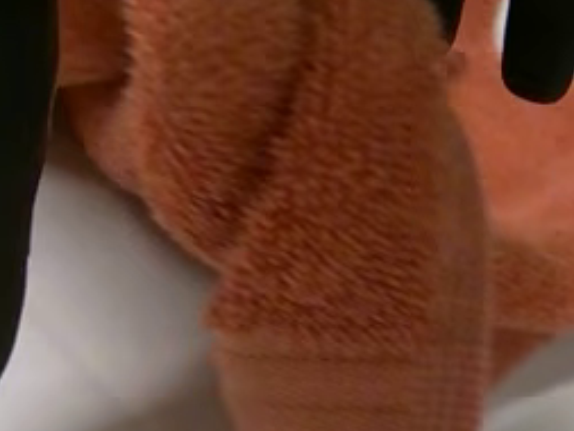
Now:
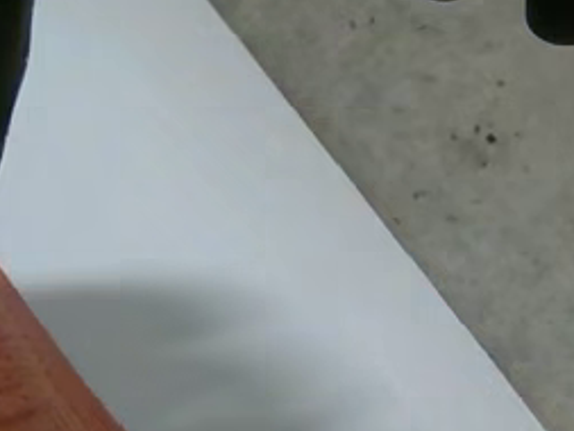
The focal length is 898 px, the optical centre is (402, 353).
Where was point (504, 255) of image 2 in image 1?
out of view
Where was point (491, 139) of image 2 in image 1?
out of view
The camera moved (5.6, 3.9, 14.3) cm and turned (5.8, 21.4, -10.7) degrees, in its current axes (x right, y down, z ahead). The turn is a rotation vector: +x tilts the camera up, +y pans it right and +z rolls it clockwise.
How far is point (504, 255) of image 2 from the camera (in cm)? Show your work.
In image 1: out of view, so can't triangulate
Depth ≈ 50.9 cm
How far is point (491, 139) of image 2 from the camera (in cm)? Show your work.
In image 1: out of view, so can't triangulate
Depth ≈ 50.0 cm
